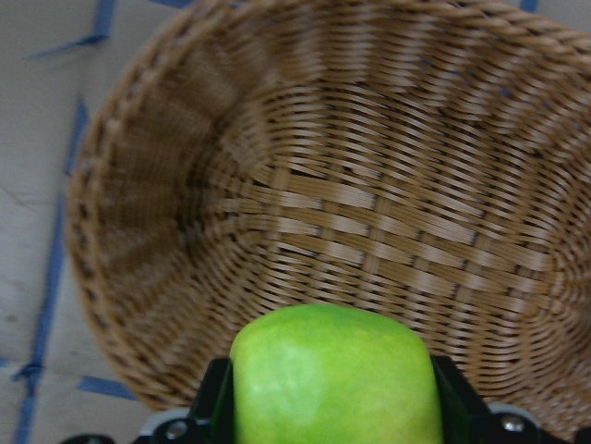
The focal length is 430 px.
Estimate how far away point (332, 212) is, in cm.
25.6
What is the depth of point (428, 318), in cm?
26.8
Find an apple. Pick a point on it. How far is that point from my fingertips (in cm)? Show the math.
Where the fingertips would meet: at (330, 379), depth ≈ 16.0 cm
Apple: at (327, 374), depth ≈ 13.4 cm
Ahead = object depth − fingertip depth = 13.4 − 16.0 = -2.6 cm
Right of the fingertips ≈ -0.3 cm
Down from the fingertips ≈ -1.1 cm
Straight-line distance = √(ahead² + right² + down²) = √((-2.6)² + (-0.3)² + (-1.1)²) = 2.8 cm
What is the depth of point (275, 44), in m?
0.21
